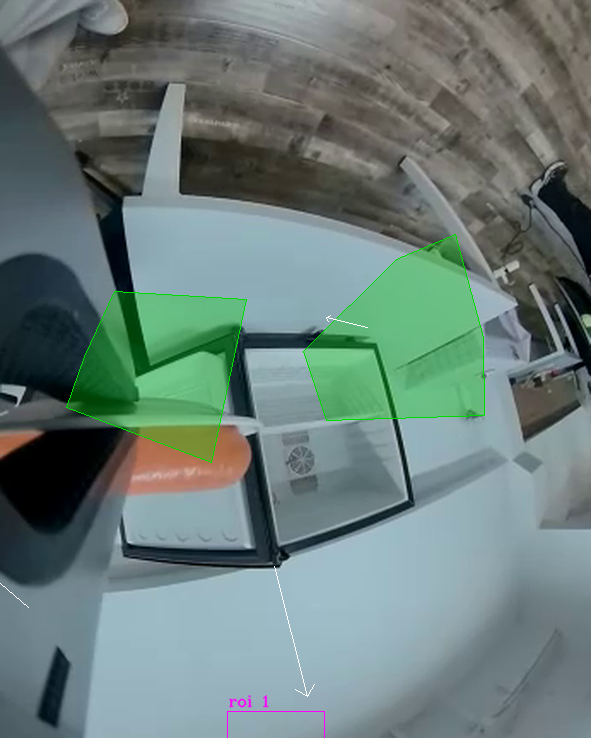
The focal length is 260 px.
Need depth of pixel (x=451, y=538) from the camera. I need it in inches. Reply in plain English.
The estimated depth of pixel (x=451, y=538) from the camera is 52.3 inches.
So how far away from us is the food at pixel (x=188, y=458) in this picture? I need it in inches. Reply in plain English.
The distance from the camera to the food at pixel (x=188, y=458) is 4.8 inches.
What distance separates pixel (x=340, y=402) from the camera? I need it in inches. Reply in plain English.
Relative to the camera, pixel (x=340, y=402) sits at a depth of 32.8 inches.
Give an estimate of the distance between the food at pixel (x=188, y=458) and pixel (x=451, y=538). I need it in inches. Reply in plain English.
Going straight from the food at pixel (x=188, y=458) to pixel (x=451, y=538) covers 75.2 inches.
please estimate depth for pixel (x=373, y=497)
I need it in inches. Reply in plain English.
The distance between the lens and pixel (x=373, y=497) is 25.0 inches.
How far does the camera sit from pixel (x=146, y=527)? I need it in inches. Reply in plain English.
From the lens, pixel (x=146, y=527) is about 17.6 inches away.
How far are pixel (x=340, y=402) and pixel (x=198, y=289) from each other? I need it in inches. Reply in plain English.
Taking depth into account, pixel (x=340, y=402) and pixel (x=198, y=289) are 22.7 inches apart.
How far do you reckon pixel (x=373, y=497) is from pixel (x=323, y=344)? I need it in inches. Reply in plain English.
From pixel (x=373, y=497) to pixel (x=323, y=344) it is 16.9 inches.
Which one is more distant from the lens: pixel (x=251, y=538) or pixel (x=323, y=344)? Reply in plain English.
In this photo, of pixel (x=251, y=538) and pixel (x=323, y=344), the more distant one is pixel (x=323, y=344).
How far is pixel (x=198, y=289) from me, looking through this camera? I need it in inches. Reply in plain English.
In camera coordinates, pixel (x=198, y=289) has a depth of 16.0 inches.
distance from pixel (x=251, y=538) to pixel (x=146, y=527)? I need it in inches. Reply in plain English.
In the real scene, pixel (x=251, y=538) and pixel (x=146, y=527) are separated by 10.6 inches, point to point.
